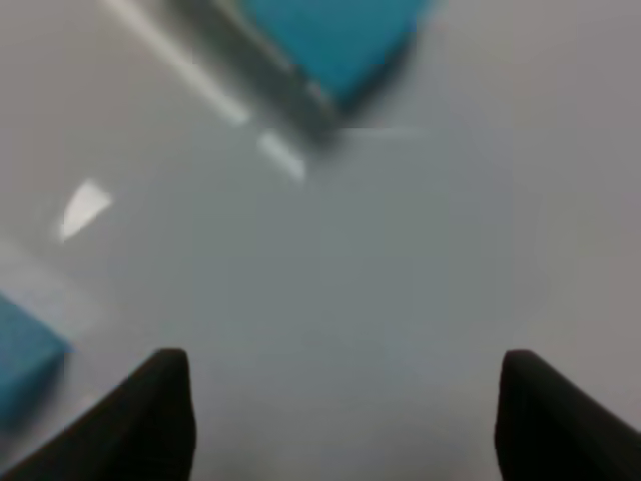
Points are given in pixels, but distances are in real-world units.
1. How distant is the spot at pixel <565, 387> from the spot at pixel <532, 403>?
around 0.6 cm
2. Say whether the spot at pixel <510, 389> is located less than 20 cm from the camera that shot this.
yes
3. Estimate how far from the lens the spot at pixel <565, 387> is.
around 10.0 cm
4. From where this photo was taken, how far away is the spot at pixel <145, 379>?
around 10.3 cm
